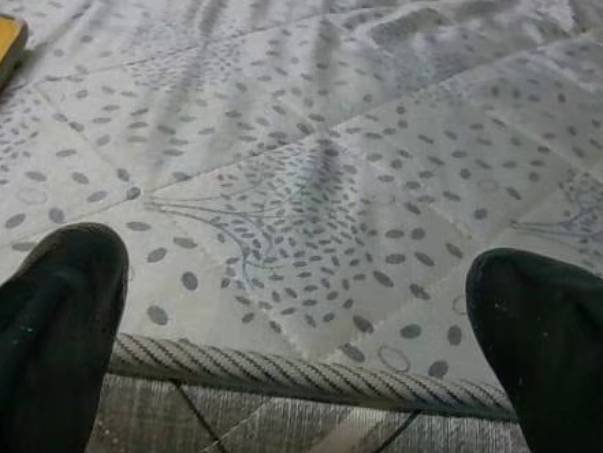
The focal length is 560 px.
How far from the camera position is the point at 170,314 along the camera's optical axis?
0.177 meters

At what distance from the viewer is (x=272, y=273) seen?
199 mm

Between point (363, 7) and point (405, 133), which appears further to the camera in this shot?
point (363, 7)

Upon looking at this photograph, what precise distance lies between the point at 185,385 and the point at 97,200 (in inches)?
3.39

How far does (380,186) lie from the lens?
249 mm

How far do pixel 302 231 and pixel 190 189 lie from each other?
0.049m

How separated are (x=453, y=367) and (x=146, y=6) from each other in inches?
10.95

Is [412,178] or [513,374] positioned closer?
[513,374]

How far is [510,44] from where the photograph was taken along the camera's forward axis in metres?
0.401

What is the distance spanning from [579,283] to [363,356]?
110 millimetres

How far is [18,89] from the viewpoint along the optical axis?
250 mm

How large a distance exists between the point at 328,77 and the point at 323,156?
77mm

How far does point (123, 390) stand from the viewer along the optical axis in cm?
16.1

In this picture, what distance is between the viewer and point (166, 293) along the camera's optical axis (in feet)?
0.599

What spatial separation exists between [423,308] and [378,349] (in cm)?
2.7

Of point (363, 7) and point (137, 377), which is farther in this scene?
point (363, 7)

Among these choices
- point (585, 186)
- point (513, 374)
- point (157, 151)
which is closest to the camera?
point (513, 374)

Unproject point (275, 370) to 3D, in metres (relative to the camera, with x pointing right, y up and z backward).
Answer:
(-0.008, -0.044, -0.169)

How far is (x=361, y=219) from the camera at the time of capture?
0.756ft

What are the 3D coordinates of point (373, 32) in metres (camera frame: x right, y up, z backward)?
(0.048, 0.128, -0.372)

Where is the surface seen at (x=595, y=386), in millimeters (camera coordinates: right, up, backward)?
(36, -19, -69)

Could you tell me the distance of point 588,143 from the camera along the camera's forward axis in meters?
0.316

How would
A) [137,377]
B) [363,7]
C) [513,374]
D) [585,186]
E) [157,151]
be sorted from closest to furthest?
[513,374]
[137,377]
[157,151]
[585,186]
[363,7]
